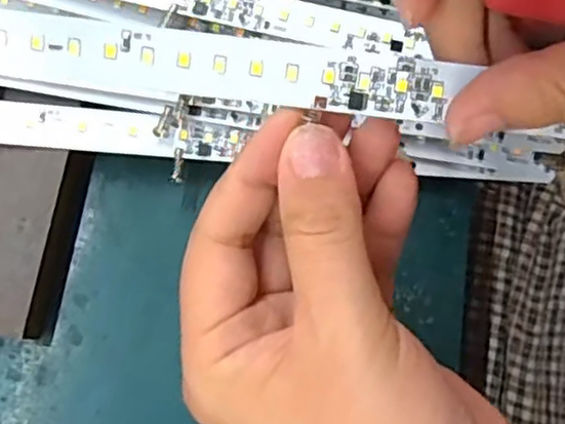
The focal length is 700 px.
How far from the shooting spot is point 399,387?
0.17 meters

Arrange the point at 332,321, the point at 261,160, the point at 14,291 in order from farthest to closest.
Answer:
the point at 14,291 > the point at 261,160 > the point at 332,321

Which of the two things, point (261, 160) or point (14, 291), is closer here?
point (261, 160)

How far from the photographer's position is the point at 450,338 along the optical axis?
0.28 meters

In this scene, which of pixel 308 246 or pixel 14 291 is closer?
pixel 308 246

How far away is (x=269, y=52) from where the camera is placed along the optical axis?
18.9 centimetres

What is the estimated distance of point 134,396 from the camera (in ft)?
0.89

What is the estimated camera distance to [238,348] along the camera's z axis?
19.3cm

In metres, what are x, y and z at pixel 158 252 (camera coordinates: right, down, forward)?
(-0.051, 0.016, 0.284)

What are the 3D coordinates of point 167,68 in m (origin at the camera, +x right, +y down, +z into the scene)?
(-0.032, -0.040, 0.188)

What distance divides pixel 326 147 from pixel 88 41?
7.1cm

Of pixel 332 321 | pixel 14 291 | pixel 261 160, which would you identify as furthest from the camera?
pixel 14 291

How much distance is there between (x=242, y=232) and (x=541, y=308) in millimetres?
215

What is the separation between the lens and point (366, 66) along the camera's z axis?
190mm

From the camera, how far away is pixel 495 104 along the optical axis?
0.579 feet

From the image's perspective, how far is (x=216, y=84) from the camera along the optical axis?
0.19m

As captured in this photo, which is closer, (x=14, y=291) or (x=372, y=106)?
(x=372, y=106)

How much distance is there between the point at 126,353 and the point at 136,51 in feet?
0.44

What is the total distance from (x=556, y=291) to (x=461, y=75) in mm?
193

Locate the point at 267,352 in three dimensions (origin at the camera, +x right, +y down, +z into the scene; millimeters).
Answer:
(-4, 37, 191)

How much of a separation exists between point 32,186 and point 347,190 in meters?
0.14

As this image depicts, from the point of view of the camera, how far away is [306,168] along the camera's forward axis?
0.19 metres

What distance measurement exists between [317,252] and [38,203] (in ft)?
0.45
